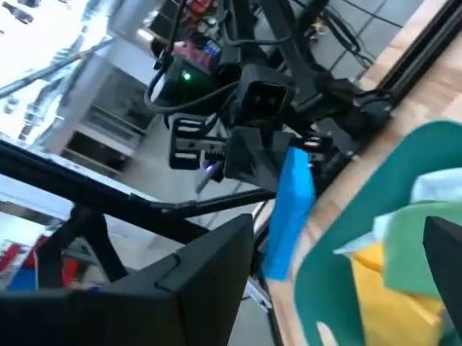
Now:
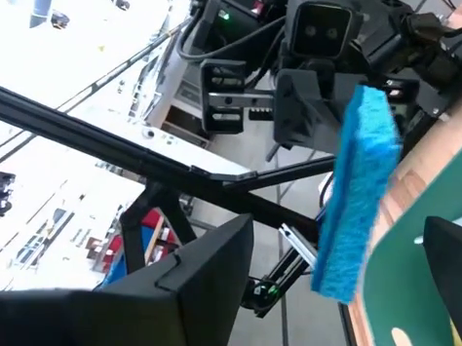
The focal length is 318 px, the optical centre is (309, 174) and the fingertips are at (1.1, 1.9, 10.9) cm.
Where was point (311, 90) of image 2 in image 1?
[256, 142]
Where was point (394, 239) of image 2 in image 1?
[317, 252]
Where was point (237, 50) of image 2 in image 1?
[198, 105]
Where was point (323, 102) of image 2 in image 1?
[264, 152]
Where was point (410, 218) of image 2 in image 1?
[330, 236]
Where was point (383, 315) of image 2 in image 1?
[310, 310]
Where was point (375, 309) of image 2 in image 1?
[304, 305]
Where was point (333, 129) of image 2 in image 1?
[272, 172]
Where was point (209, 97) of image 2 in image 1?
[175, 142]
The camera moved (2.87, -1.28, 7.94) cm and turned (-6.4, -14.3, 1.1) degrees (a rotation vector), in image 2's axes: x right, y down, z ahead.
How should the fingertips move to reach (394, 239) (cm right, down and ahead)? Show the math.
Same point in image 1: (317, 252)
Lens distortion: small
Without the rotation = (317, 252) rotated by (6.4, 14.3, -1.1) degrees = (399, 216)
Parallax in y = 216 - 239 = -23 px
Pixels from centre = 216 - 174 = 42 px
Depth = (focal length * move down - pixels from centre * move ahead) / parallax = (318 * (-1.28) - 42 * 7.94) / (-23) = (-407.04 - 333.48) / (-23) = -740.52 / (-23) = 32.2 cm
Right of the camera = (x - centre x) * depth / focal length = (394 - 309) * 32.2 / 318 = 8.6 cm
Down from the camera = (y - centre y) * depth / focal length = (239 - 174) * 32.2 / 318 = 6.6 cm
Offset = (right, down, depth) - fingertips = (8.6, 6.6, 32.2) - (1.1, 1.9, 10.9) = (7.5, 4.7, 21.3) cm
Would the fingertips close on that exact spot? no
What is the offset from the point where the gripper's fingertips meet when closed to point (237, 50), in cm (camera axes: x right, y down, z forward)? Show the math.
Same point in image 1: (198, 105)
Lens distortion: small
Without the rotation = (198, 105) rotated by (6.4, 14.3, -1.1) degrees = (278, 73)
Parallax in x = 278 - 237 = 41 px
Pixels from centre = 278 - 309 = -31 px
Depth = (focal length * move right - pixels from centre * move ahead) / parallax = (318 * 2.87 - (-31) * 7.94) / 41 = (912.66 - (-246.14)) / 41 = 1158.8 / 41 = 28.3 cm
Right of the camera = (x - centre x) * depth / focal length = (237 - 309) * 28.3 / 318 = -6.4 cm
Down from the camera = (y - centre y) * depth / focal length = (50 - 174) * 28.3 / 318 = -11.0 cm
Offset = (right, down, depth) - fingertips = (-6.4, -11.0, 28.3) - (1.1, 1.9, 10.9) = (-7.5, -12.9, 17.4) cm
Would the fingertips close on that exact spot? no
